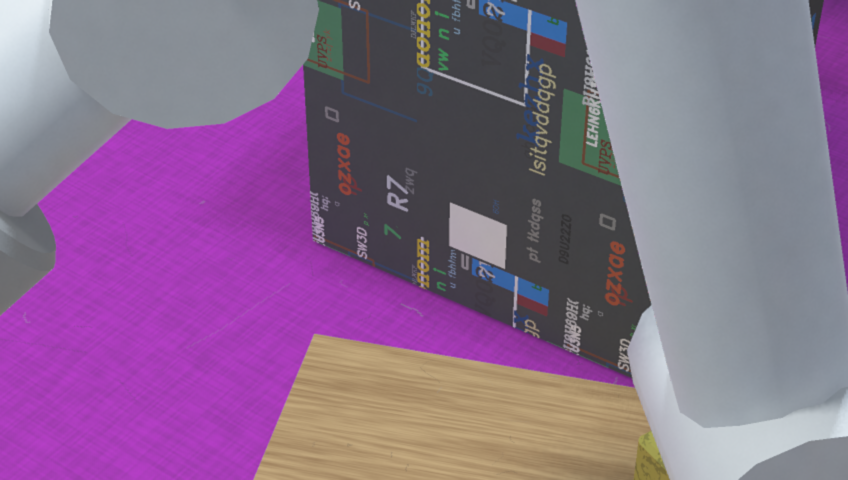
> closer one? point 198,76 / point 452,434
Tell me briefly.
It looks like point 198,76 is nearer.
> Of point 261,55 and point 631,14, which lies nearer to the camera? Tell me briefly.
Point 631,14 is nearer.
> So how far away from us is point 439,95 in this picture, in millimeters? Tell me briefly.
Close to 630 mm.
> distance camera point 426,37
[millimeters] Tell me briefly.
Estimated at 617 mm.
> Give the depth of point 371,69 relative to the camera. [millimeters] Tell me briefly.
It's roughly 643 mm from the lens.
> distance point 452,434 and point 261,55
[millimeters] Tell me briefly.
About 296 mm apart.
